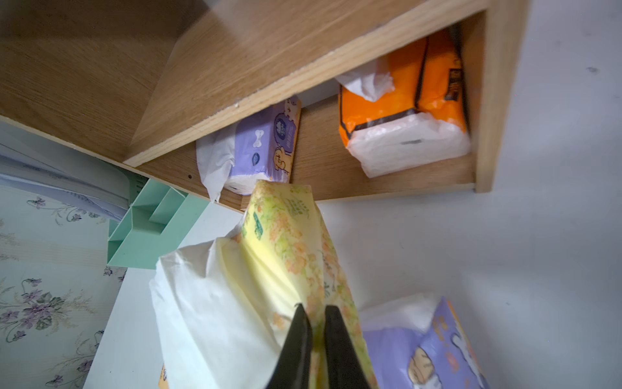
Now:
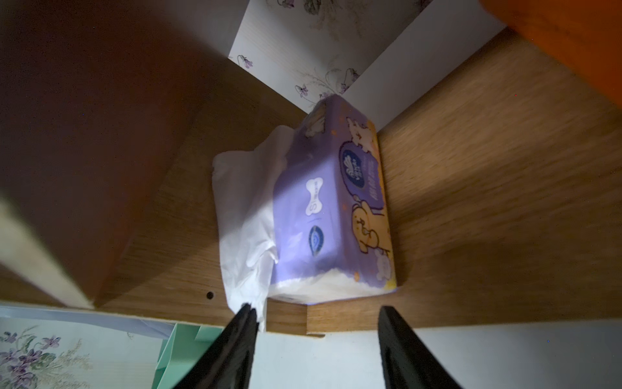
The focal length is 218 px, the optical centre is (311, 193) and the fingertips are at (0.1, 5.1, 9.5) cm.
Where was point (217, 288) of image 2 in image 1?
[194, 174]
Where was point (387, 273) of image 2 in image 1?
[285, 181]
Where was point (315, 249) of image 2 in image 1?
[254, 163]
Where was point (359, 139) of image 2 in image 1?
[288, 112]
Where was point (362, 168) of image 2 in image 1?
[285, 129]
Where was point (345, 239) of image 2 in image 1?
[269, 162]
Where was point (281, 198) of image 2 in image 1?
[240, 135]
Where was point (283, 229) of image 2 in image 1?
[239, 151]
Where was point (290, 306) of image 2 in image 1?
[233, 194]
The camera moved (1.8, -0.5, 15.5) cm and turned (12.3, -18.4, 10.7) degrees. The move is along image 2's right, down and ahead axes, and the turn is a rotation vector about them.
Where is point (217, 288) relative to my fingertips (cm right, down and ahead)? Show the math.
Same point in image 1: (194, 174)
Lens distortion: small
Corrected for the turn = (194, 174) rotated by (-12.3, 18.4, -10.7) degrees = (275, 235)
Disparity in x = 275 - 217 = 58 px
Pixels from centre = 275 - 311 = -36 px
Depth = (focal length * move right - pixels from centre * move ahead) / disparity = (218 * 1.8 - (-36) * 15.5) / 58 = (392.4 - (-558)) / 58 = 950.4 / 58 = 16.4 cm
Right of the camera: about -7.1 cm
Down from the camera: about 6.6 cm
From the fingertips = (right, down, depth) - fingertips = (-7.1, 6.6, 16.4) - (0.1, 5.1, 9.5) = (-7.2, 1.5, 6.9) cm
Is that point where the fingertips would close? no
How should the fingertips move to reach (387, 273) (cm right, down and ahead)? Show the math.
Same point in image 1: (285, 181)
Lens distortion: small, but non-square pixels can throw off triangulation
Estimated depth: about 12.9 cm
Right of the camera: about 4.5 cm
Down from the camera: about 4.4 cm
From the fingertips = (right, down, depth) - fingertips = (4.5, 4.4, 12.9) - (0.1, 5.1, 9.5) = (4.4, -0.7, 3.4) cm
Is that point where the fingertips would close? no
